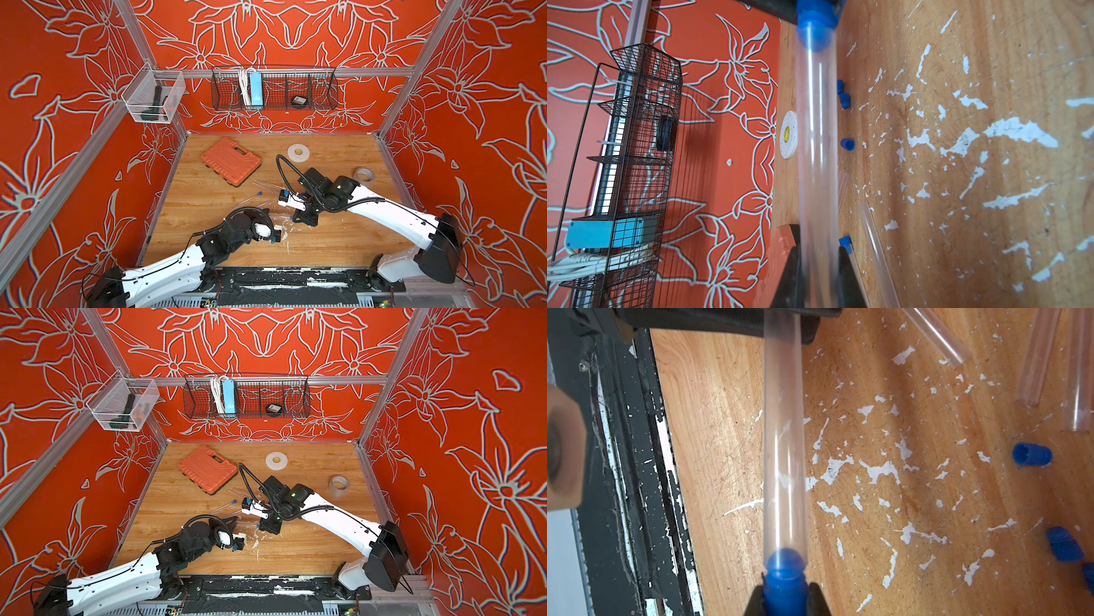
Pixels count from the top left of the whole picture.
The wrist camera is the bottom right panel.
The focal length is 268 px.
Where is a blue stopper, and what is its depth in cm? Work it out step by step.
Pixel: (786, 605)
Endpoints: (763, 592), (807, 592)
Size in pixels = 807 - 763 = 44 px
Actual size: about 1.4 cm
Depth = focal length * actual size / size in pixels = 268 * 1.4 / 44 = 8.5 cm
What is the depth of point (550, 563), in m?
0.284
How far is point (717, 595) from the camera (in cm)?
25.2
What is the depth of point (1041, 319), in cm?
21.1
